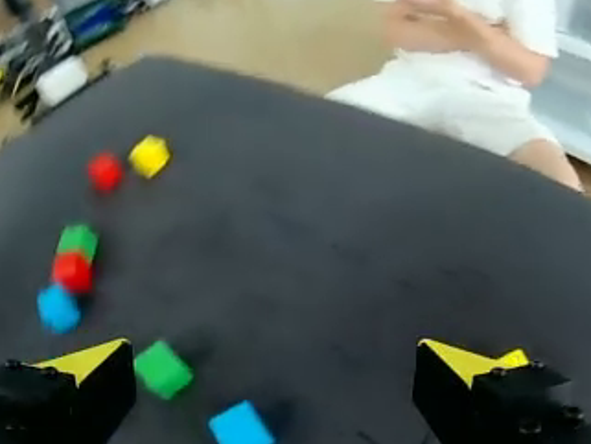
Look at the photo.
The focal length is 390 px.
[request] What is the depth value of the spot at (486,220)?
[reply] about 35.4 cm
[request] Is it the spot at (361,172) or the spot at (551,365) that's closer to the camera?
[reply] the spot at (551,365)
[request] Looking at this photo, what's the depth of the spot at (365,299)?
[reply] about 31.7 cm
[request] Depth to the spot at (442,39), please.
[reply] about 86.7 cm
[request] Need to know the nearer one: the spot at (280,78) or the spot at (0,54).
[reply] the spot at (280,78)
